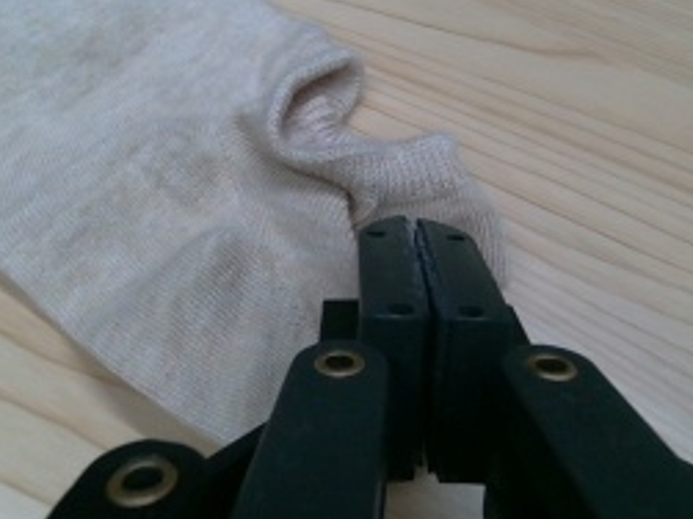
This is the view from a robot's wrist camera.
Between the spot at pixel (418, 365) and the spot at pixel (288, 147), the one that lies farther from the camera is the spot at pixel (288, 147).
From where the picture was taken, the spot at pixel (470, 180) is about 0.118 m away.
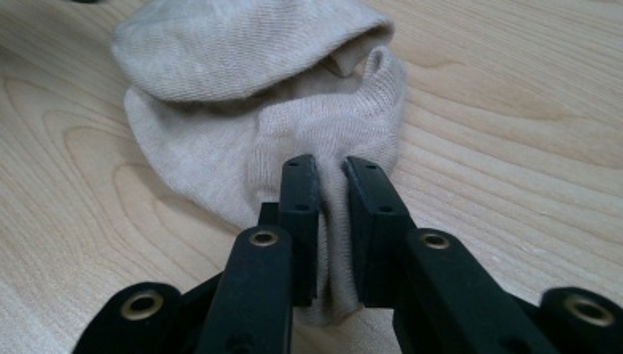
Between the spot at pixel (332, 184) and the spot at pixel (88, 11), the one that lies farther from the camera is the spot at pixel (88, 11).
From where the picture was taken, the spot at pixel (308, 247) is about 0.072 m away.
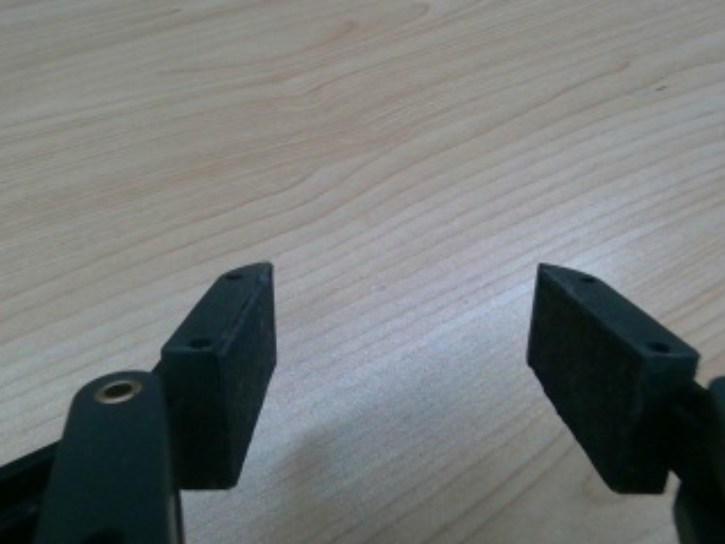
From where the picture was taken, the spot at pixel (474, 273) is about 0.153 m away.
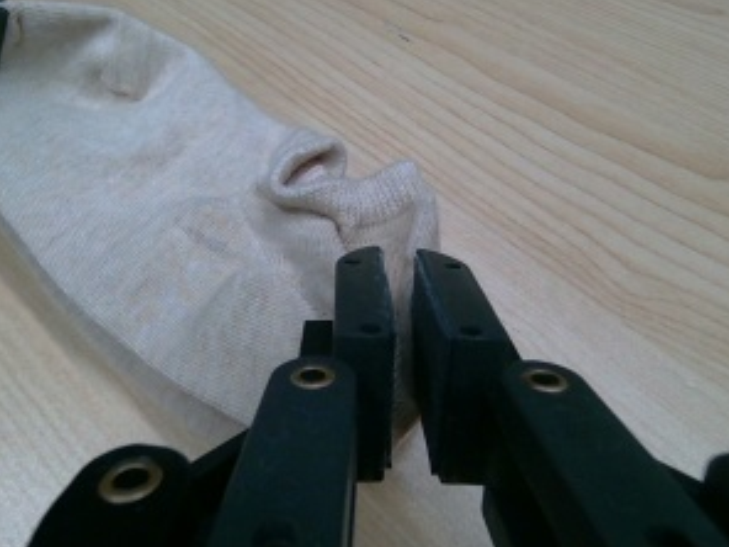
From where the picture was taken, the spot at pixel (395, 72) is about 0.211 m away.
